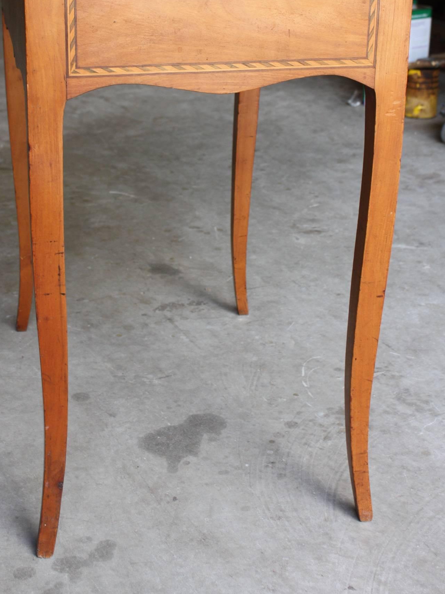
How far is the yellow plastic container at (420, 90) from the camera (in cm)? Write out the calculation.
Edge pixels: (421, 61), (417, 119)
Physical size ≈ 19.8 cm
Size in pixels = √((421 − 417)² + (119 − 61)²) = 58 px
Focal length ≈ 870 px
Depth = focal length × physical size ÷ size in pixels = 870 × 19.8 ÷ 58 = 297.0 cm
